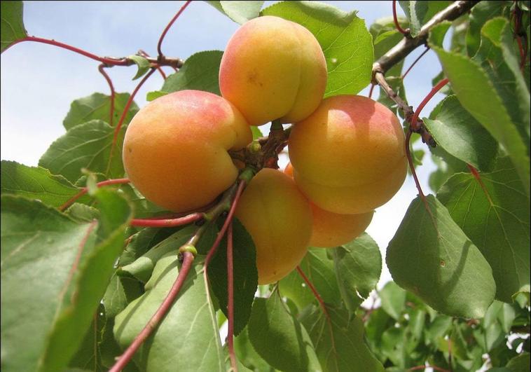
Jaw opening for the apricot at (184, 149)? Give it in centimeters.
~4.5 centimeters
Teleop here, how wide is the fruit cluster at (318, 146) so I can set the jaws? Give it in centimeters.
~10.1 centimeters
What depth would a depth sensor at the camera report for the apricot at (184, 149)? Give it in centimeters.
~27.3 centimeters
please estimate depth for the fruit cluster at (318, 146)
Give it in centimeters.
~28.8 centimeters
